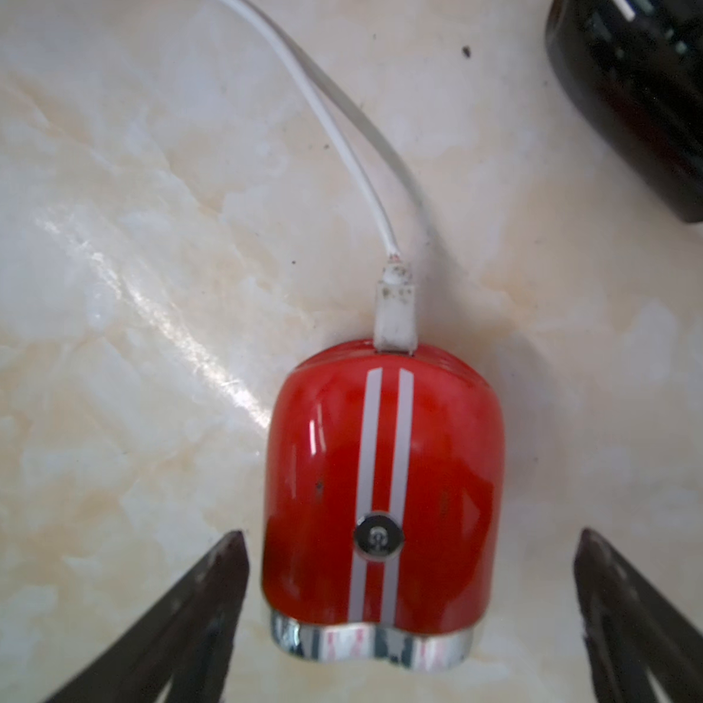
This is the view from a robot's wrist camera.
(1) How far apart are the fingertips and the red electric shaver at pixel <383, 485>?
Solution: Around 2.9 centimetres, I'd say.
